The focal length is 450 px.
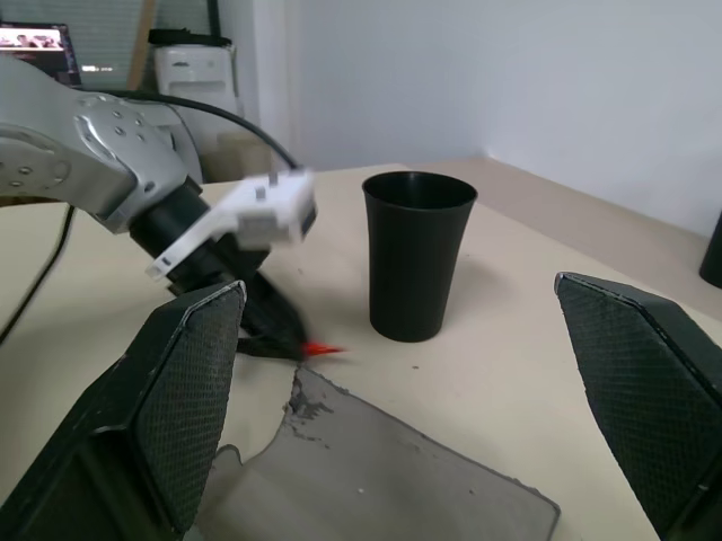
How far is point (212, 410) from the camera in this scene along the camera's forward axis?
3.15 inches

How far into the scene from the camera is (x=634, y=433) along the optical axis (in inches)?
2.87

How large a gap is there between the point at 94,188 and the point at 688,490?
10.58 inches

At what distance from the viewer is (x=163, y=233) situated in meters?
0.266

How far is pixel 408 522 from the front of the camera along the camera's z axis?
0.697 feet

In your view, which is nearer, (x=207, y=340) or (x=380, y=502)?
(x=207, y=340)

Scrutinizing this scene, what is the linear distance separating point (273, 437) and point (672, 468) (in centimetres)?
23.3

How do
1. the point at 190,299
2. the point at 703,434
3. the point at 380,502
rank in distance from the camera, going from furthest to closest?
the point at 380,502
the point at 190,299
the point at 703,434

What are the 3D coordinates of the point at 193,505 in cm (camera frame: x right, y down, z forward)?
(-2.6, 3.8, 7.2)

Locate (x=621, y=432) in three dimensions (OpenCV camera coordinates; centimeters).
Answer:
(4.6, 2.8, 7.6)

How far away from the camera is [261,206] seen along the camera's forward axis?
248 mm

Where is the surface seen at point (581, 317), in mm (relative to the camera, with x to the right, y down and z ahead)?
(46, 10, 91)

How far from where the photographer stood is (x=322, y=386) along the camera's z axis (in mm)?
288

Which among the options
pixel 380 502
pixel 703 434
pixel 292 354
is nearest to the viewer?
pixel 703 434

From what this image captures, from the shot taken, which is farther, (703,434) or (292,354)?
(292,354)

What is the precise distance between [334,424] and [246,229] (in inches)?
4.95

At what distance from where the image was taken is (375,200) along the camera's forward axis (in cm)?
30.2

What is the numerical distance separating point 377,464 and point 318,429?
0.041m

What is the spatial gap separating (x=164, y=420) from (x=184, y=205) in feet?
0.753

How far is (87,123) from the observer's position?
230mm

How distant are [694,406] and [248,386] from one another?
0.898 feet

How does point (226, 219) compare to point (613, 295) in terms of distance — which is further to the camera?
point (226, 219)

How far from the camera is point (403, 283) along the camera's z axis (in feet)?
1.066
